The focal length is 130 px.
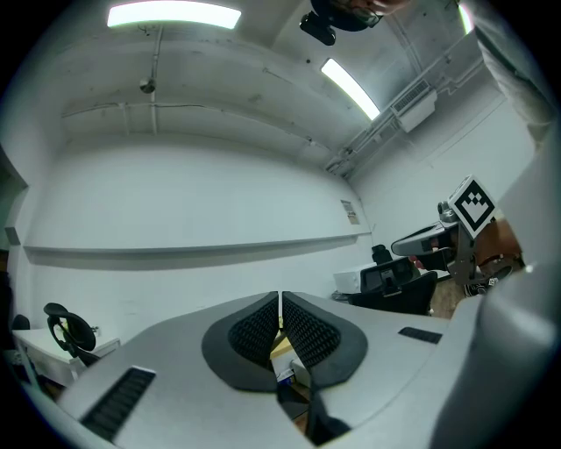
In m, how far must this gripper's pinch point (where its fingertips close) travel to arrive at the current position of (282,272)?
1.414

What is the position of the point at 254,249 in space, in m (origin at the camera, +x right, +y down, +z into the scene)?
(-0.269, 0.262, 1.398)

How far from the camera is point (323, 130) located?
6.870 ft

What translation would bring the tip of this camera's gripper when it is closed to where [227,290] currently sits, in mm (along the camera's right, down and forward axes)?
(-484, 547, 983)

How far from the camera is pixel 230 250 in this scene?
4.166 feet

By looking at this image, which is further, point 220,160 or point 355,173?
point 355,173

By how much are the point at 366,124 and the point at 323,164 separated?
1.280 metres

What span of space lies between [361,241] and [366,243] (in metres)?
0.204

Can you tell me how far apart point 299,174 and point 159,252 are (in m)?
2.194

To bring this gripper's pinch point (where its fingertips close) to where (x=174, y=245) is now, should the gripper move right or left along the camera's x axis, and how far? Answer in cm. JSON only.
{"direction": "left", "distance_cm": 85.6}

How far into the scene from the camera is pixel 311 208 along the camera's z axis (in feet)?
6.329

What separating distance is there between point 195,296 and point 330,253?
1.818 m

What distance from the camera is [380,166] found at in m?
2.521

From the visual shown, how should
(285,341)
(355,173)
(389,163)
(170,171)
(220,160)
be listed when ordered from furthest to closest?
(355,173), (389,163), (220,160), (170,171), (285,341)

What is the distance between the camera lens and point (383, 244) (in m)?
2.501

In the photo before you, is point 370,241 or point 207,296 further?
point 370,241

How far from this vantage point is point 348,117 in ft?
6.117

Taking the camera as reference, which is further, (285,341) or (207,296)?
(207,296)

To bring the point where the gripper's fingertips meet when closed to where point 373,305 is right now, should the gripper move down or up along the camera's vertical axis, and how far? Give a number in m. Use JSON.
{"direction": "down", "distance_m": 0.384}

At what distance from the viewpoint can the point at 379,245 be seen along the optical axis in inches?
97.82

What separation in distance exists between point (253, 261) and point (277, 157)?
68.61 inches

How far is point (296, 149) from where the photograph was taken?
2225 mm

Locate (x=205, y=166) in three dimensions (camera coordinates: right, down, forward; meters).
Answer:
(-0.870, -0.697, 1.362)

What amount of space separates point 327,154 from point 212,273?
2.847 metres

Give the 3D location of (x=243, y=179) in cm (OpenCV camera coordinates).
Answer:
(-44.8, -56.8, 155.1)

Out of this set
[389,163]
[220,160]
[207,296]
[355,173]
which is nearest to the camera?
[207,296]

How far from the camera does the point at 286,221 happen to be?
5.174ft
